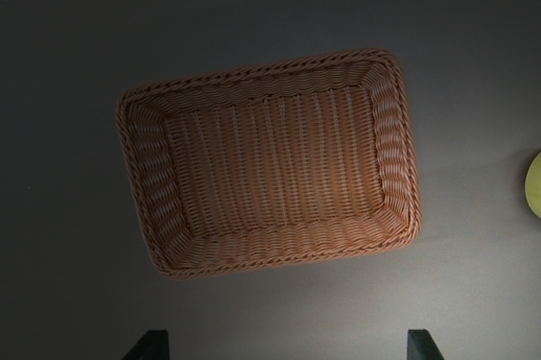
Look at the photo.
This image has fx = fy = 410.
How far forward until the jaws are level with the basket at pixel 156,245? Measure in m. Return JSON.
{"answer_m": 0.332}
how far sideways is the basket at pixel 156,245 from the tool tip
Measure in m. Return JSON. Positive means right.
{"right_m": -0.186}
